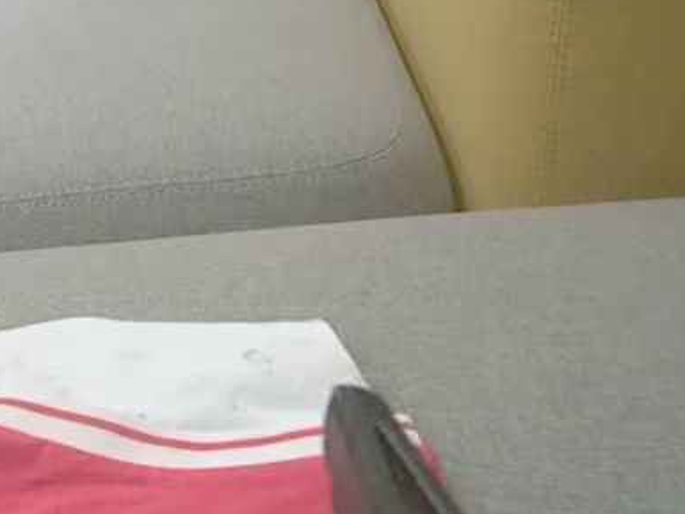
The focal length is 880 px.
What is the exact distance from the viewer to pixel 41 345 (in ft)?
1.003

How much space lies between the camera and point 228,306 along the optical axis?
367mm

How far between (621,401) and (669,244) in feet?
0.405

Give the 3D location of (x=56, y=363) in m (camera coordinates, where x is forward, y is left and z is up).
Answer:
(0.298, 0.100, -0.037)

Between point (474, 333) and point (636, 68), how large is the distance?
0.801 feet

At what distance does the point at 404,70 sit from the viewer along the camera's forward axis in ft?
2.491

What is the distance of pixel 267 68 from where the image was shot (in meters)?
0.690

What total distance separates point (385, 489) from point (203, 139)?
0.534m

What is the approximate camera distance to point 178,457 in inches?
10.77

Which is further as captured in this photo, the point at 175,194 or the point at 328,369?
the point at 175,194

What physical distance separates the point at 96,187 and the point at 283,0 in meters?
0.331

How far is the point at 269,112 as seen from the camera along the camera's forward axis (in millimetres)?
633

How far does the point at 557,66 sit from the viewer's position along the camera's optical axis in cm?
53.9

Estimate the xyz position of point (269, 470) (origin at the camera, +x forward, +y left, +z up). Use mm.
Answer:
(271, 22, -66)

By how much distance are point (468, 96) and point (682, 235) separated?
0.248 m

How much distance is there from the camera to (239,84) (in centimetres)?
66.4

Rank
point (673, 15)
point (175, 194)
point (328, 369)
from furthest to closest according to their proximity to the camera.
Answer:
point (175, 194) > point (673, 15) > point (328, 369)

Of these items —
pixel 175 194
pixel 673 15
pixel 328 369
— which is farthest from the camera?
pixel 175 194

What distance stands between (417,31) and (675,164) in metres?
0.303

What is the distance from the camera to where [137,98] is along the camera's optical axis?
649mm

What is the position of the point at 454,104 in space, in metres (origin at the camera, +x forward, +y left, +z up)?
(0.667, -0.075, 0.106)

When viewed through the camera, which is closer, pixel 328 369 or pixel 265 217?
pixel 328 369

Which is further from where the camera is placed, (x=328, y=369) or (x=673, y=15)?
(x=673, y=15)
